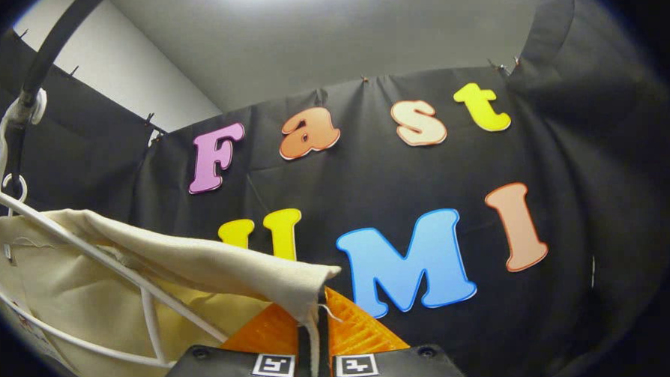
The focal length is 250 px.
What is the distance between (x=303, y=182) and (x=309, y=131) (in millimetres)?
239

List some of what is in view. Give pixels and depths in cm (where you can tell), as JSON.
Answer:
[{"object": "hanger", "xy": [95, 250]}, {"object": "black cloth wall", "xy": [417, 156], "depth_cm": 71.3}]

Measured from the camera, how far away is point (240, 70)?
6.699ft

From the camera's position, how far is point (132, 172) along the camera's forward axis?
87.8 centimetres

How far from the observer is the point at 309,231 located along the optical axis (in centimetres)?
67.3

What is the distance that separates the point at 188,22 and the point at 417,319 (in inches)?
107.17

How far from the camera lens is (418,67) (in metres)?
2.088

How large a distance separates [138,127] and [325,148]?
106.3 cm

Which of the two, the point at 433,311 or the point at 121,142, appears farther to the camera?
the point at 121,142

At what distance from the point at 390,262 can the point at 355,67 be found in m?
2.213

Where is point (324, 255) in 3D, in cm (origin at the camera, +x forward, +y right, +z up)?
(63.0, -2.5, -20.6)

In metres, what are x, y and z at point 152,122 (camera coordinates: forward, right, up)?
(1.108, -1.109, 0.459)

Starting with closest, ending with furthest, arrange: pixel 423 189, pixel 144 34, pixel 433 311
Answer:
pixel 433 311
pixel 423 189
pixel 144 34

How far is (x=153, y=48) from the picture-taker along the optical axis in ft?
4.915

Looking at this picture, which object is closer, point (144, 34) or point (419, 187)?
point (419, 187)

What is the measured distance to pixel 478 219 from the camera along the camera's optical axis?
0.579m

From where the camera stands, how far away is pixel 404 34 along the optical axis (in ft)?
5.628

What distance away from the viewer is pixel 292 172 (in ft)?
2.589
